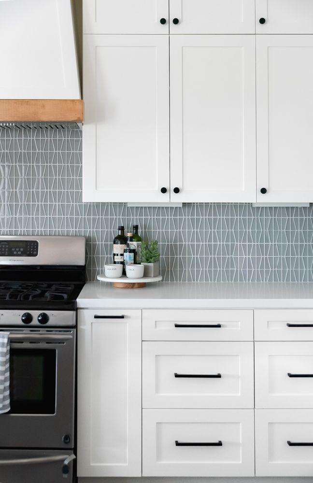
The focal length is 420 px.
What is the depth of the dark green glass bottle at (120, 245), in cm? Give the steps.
Edges: (122, 225), (117, 264)
Physical size ≈ 21.8 cm
Apparent size = √((122 - 117)² + (264 - 225)²) = 39 px
Distance from the camera = focal length × physical size / apparent size = 420 × 21.8 / 39 = 234.8 cm
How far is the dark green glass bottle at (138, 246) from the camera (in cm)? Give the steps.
Edges: (137, 224), (137, 263)
Physical size ≈ 22.5 cm
Apparent size = 263 - 224 = 39 px
Distance from the camera = focal length × physical size / apparent size = 420 × 22.5 / 39 = 242.3 cm
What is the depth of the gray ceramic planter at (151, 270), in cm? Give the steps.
Edges: (141, 263), (159, 263)
Physical size ≈ 10.7 cm
Apparent size = 159 - 141 = 18 px
Distance from the camera = focal length × physical size / apparent size = 420 × 10.7 / 18 = 249.7 cm
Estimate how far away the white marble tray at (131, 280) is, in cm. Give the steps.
Edges: (96, 278), (161, 280)
Physical size ≈ 34.7 cm
Apparent size = √((161 - 96)² + (280 - 278)²) = 65 px
Distance from the camera = focal length × physical size / apparent size = 420 × 34.7 / 65 = 224.2 cm
